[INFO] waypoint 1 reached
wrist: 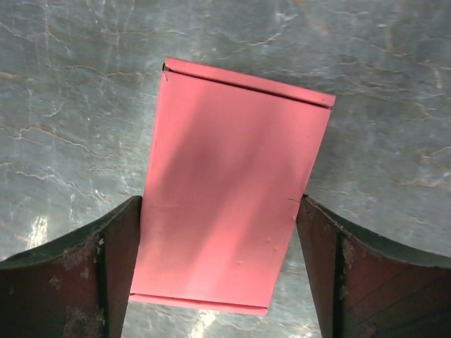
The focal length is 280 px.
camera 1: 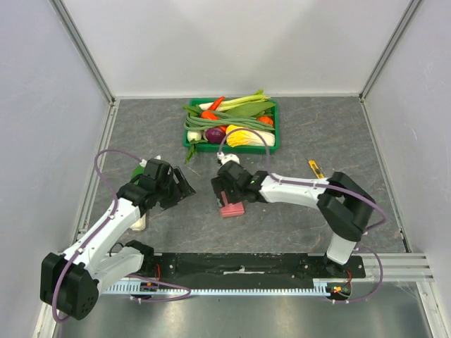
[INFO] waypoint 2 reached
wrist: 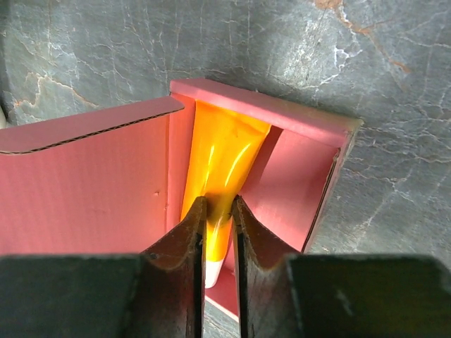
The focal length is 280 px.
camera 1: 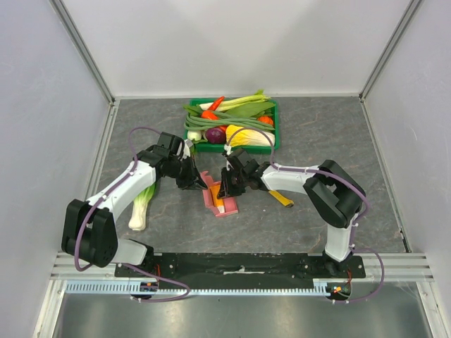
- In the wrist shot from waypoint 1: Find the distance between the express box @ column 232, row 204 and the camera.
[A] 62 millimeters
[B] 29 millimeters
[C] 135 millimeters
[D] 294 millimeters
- C
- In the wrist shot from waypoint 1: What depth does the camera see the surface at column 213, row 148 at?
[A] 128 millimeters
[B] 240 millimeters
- A
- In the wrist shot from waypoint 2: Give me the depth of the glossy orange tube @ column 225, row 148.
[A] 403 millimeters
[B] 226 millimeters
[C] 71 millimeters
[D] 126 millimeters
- D
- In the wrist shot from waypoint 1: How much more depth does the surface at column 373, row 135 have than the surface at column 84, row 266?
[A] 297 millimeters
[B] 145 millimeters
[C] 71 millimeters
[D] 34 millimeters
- C
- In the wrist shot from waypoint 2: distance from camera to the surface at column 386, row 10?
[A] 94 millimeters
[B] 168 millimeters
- A
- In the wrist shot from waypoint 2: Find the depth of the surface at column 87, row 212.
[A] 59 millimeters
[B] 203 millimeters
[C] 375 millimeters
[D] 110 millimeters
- D
